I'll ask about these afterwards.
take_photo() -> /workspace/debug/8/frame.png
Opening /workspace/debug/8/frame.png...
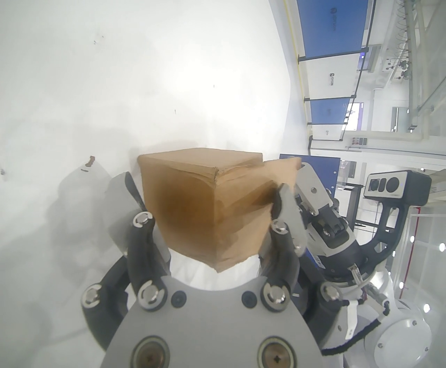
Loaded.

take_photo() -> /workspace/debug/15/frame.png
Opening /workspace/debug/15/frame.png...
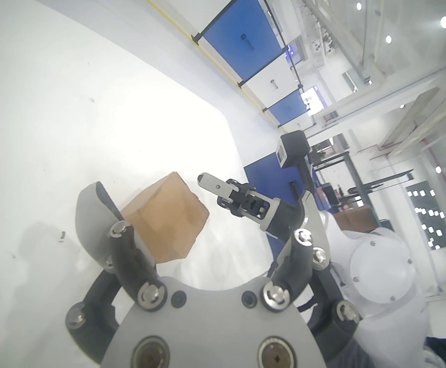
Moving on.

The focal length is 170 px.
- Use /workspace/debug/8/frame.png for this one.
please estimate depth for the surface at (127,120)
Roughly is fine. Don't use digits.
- thirteen centimetres
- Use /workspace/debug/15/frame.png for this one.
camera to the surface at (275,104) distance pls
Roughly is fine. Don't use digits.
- four hundred twenty-seven centimetres
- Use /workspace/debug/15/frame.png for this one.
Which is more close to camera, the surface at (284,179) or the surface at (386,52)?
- the surface at (284,179)
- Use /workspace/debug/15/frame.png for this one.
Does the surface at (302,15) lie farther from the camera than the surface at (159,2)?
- yes
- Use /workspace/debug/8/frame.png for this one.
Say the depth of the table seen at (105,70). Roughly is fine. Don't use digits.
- eleven centimetres
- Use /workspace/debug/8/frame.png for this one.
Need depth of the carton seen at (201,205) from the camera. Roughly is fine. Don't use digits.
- ten centimetres
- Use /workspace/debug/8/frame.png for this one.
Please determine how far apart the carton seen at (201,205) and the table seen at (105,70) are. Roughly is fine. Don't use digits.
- eleven centimetres
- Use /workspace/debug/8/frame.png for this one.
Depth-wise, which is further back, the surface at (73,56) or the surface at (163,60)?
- the surface at (163,60)
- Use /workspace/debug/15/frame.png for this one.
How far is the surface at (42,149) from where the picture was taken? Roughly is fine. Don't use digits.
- eighteen centimetres
